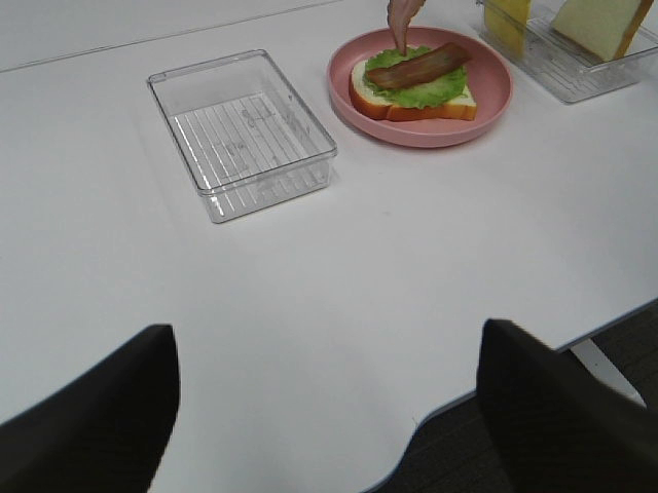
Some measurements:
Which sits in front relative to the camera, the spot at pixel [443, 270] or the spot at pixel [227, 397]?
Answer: spot at pixel [227, 397]
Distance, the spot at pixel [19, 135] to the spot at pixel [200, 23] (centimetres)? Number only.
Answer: 28.5
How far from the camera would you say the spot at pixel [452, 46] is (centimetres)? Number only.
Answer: 58.9
